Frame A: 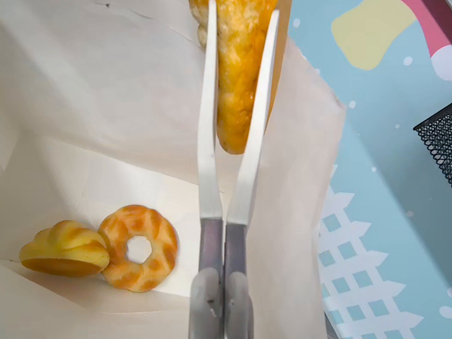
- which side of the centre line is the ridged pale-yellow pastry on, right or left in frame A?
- left
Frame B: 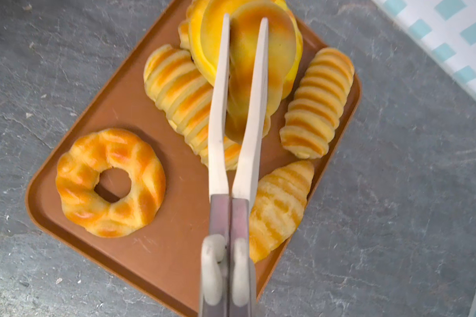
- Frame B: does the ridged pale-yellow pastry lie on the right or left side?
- right
